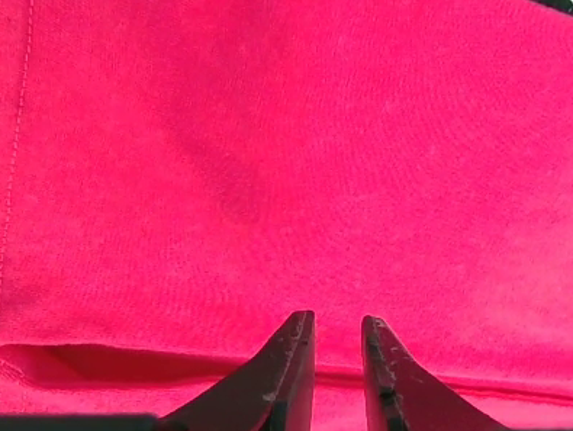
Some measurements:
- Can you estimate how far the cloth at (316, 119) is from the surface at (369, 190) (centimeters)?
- 3.0 cm
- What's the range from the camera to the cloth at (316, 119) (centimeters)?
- 17.1 cm
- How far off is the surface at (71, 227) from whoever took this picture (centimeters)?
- 16.7 cm
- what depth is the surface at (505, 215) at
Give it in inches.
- 7.7 in
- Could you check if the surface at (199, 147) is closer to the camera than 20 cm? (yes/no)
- yes
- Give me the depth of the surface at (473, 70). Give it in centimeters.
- 17.3 cm
